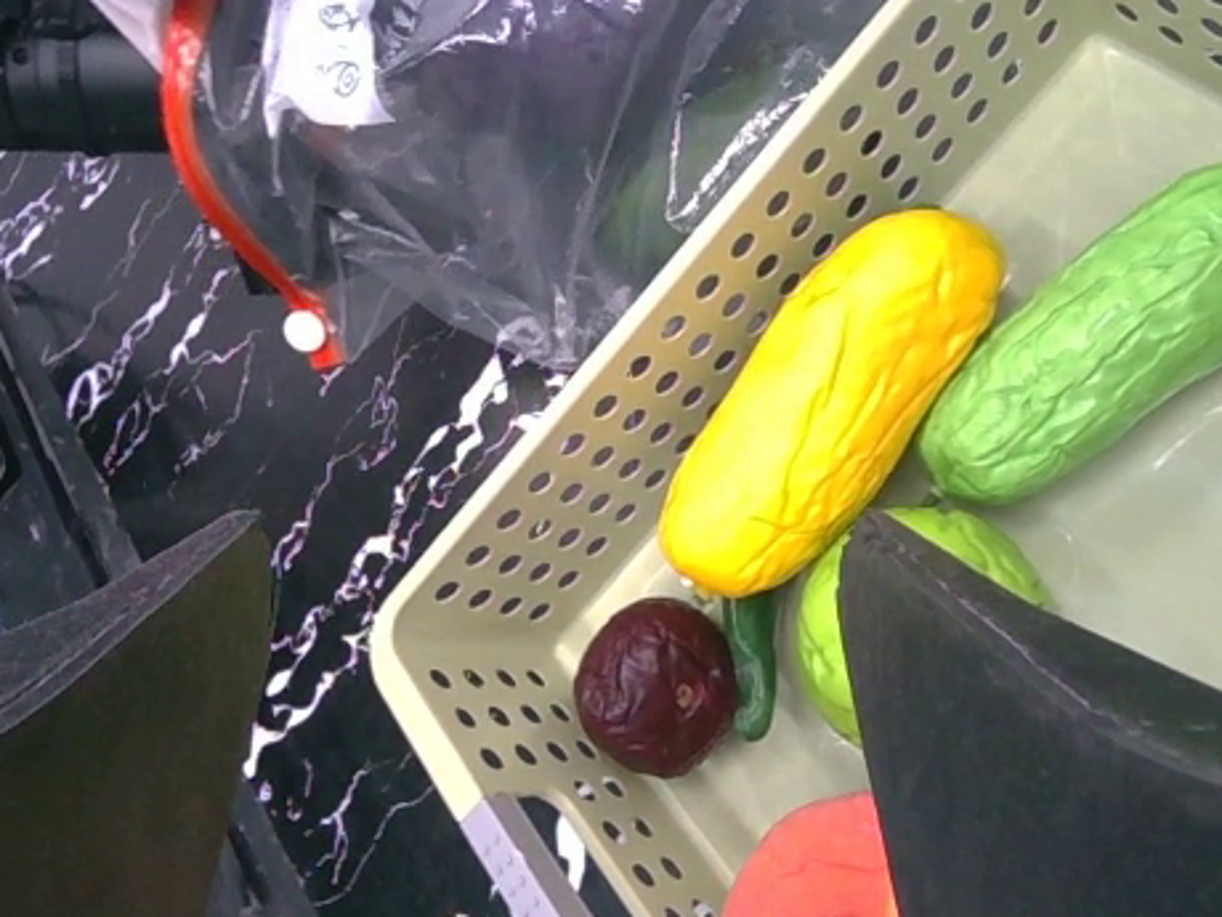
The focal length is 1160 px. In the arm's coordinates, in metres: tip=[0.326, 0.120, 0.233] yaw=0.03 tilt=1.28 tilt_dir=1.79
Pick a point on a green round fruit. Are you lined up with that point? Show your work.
Green round fruit: at (811, 631)
Going straight down, the gripper lands at: (962, 671)
Gap right in the picture ≈ -0.022 m
Gap up in the picture ≈ 0.007 m
Picture right, in the arm's axes = (cos(yaw), sin(yaw)) = (cos(0.03), sin(0.03)) = (1.000, 0.030)
Picture up, in the arm's axes = (-sin(yaw), cos(yaw)) = (-0.030, 1.000)
Move = gap right × picture right + gap up × picture up = -0.022 × (1.000, 0.030) + 0.007 × (-0.030, 1.000) = (-0.022, 0.006) m
Target = tip + move = (0.326, 0.120) + (-0.022, 0.006) = (0.304, 0.126) m
Length of the move = √((-0.022)² + 0.006²) = 0.023 m
Lined up (within 0.02 m)? 0.023 ≥ 0.02, so no
